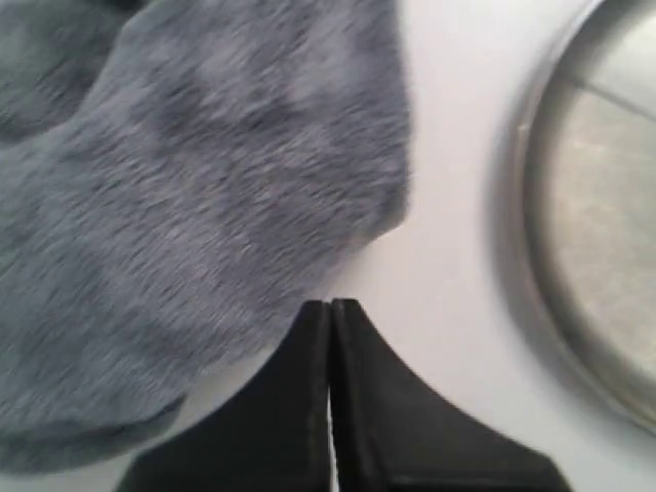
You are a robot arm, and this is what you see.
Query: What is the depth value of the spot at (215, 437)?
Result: Somewhere near 6.4 centimetres.
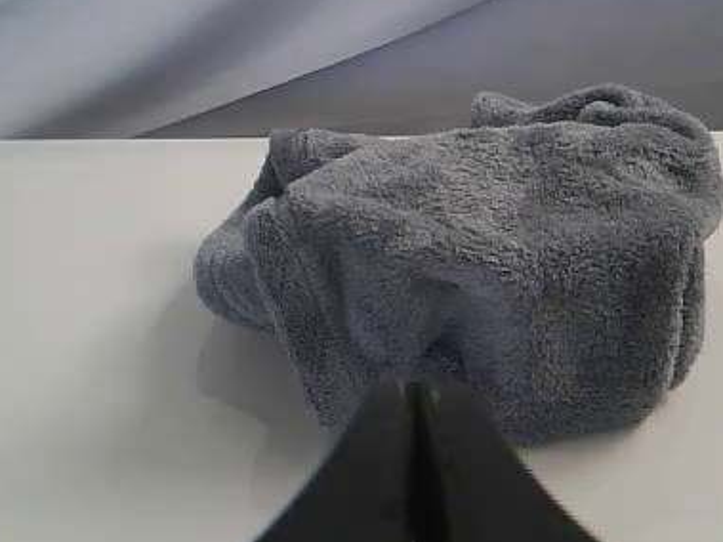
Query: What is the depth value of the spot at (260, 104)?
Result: Somewhere near 112.9 centimetres.
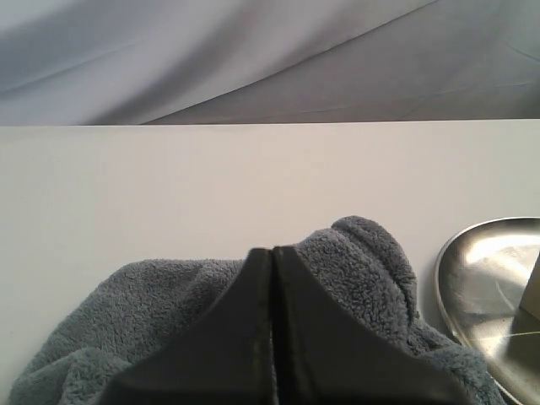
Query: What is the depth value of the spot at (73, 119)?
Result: Somewhere near 110.9 centimetres.
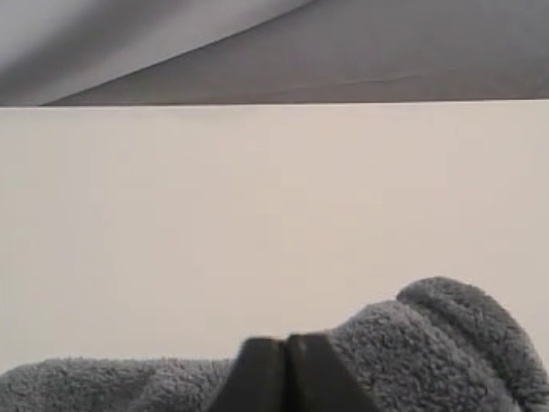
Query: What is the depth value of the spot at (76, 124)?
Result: Somewhere near 67.4 centimetres.
